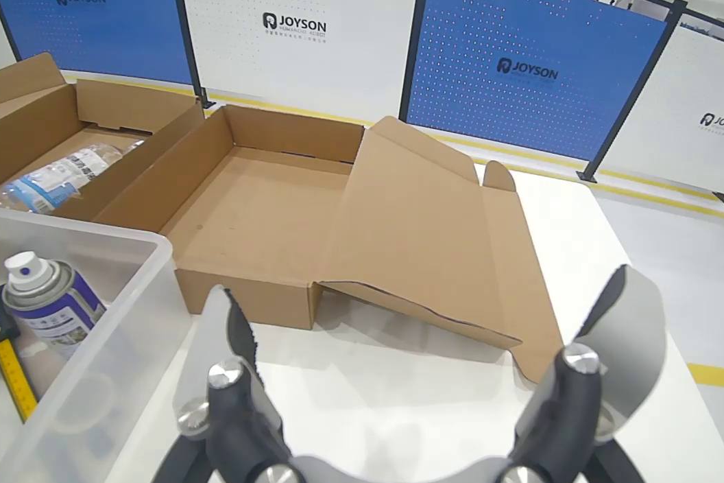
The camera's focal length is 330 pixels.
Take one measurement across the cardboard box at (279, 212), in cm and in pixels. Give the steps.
Physical size ≈ 48.3 cm
Endpoints: (133, 183), (538, 264)
Size in the image = √((538 - 133)² + (264 - 183)²) = 413 px
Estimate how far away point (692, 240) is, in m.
2.103
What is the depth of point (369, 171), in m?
0.415
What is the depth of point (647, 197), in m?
2.426
